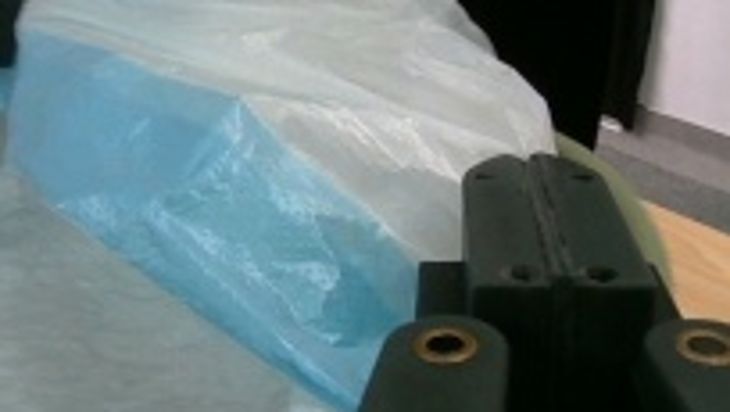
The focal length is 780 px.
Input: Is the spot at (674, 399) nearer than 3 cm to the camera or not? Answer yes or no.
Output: no
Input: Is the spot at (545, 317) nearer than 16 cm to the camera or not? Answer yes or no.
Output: yes
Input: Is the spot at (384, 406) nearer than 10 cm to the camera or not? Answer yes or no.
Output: yes
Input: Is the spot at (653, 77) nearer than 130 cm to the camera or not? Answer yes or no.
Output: no
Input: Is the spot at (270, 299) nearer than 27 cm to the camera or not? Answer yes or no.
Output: yes
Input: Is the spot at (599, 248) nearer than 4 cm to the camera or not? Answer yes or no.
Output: no
